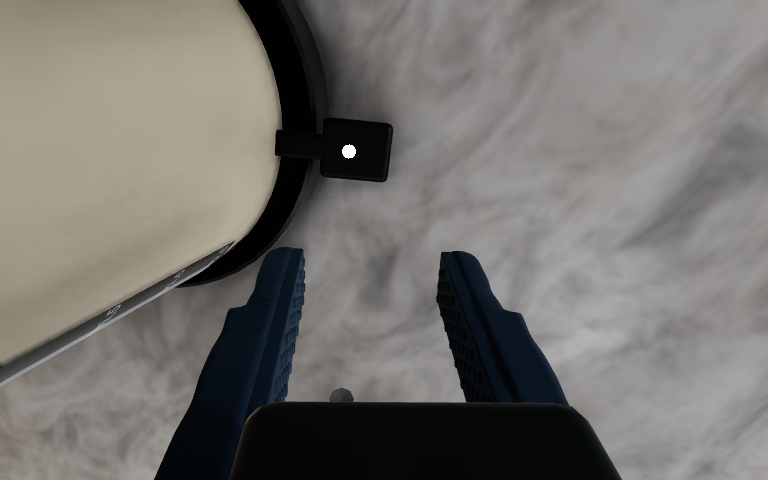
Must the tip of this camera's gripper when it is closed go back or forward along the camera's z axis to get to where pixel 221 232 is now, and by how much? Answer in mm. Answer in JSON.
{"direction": "forward", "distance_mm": 44}

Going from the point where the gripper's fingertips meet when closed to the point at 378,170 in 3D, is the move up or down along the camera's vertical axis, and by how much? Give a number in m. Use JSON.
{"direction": "up", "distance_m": 0.040}

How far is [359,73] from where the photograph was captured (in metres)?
0.250

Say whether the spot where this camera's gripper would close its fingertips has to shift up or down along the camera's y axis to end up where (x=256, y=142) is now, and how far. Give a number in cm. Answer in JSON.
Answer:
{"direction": "up", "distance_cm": 4.8}

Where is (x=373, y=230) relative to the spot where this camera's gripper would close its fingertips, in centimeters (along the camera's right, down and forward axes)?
(-0.2, -1.5, 10.8)

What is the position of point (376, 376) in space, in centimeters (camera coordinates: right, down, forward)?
(-0.4, 7.7, 30.7)

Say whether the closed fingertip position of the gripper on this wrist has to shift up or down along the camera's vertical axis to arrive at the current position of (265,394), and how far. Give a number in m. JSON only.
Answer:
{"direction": "down", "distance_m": 0.018}

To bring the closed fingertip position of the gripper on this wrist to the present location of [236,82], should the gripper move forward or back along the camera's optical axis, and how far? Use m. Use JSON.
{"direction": "forward", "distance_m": 0.028}

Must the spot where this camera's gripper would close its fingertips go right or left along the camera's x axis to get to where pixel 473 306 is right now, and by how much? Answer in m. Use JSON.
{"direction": "right", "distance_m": 0.026}

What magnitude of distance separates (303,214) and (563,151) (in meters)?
0.130

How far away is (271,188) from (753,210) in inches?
8.37

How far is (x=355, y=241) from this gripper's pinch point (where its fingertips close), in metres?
0.113

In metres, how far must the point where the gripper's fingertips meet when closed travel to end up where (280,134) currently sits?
0.089

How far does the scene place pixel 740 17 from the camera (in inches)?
8.48

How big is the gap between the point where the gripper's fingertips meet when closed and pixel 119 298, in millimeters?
78

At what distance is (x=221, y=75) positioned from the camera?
0.189 m

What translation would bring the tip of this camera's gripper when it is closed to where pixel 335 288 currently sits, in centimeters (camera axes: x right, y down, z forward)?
(-2.2, 1.5, 12.4)

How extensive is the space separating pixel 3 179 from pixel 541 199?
0.208m

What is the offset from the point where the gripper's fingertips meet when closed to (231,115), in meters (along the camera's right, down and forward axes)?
(-0.050, -0.054, 0.024)

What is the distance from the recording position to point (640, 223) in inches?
9.87
